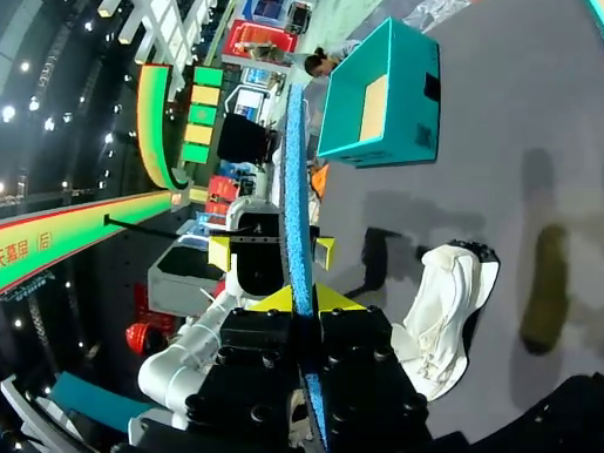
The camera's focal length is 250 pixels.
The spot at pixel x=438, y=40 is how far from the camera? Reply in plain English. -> In camera coordinates, the spot at pixel x=438, y=40 has a depth of 1.3 ft.
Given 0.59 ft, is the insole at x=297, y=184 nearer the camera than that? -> Yep.
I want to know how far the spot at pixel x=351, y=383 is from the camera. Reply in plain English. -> As far as I can tell, the spot at pixel x=351, y=383 is 0.2 ft from the camera.
